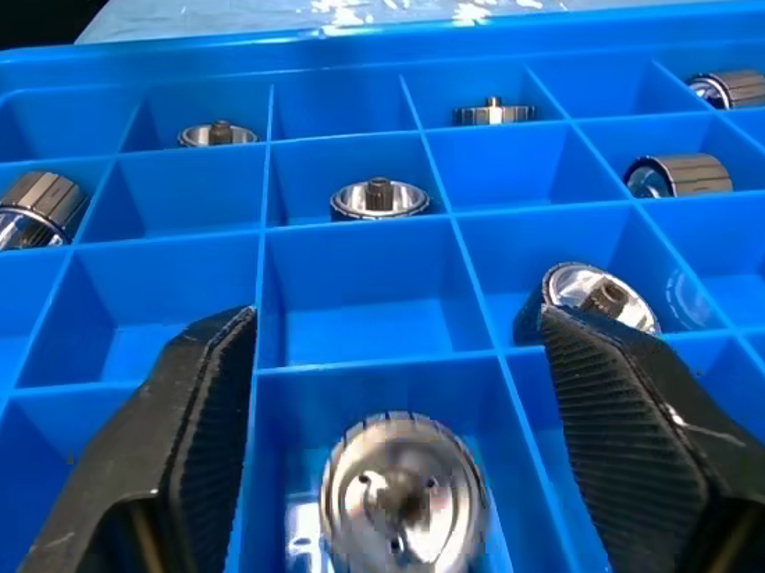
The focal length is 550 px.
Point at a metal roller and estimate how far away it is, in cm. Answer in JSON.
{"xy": [404, 502], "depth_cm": 11.1}
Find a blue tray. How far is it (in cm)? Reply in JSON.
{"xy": [353, 306], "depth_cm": 17.8}
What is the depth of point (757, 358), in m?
0.121
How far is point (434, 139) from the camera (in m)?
0.190
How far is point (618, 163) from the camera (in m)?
0.197
